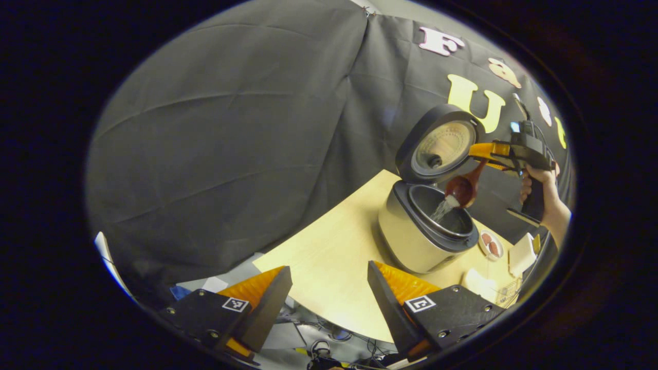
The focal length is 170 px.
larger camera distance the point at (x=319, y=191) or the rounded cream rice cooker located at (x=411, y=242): the point at (x=319, y=191)
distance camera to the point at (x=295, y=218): 107 cm
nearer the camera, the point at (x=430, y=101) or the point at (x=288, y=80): the point at (x=288, y=80)
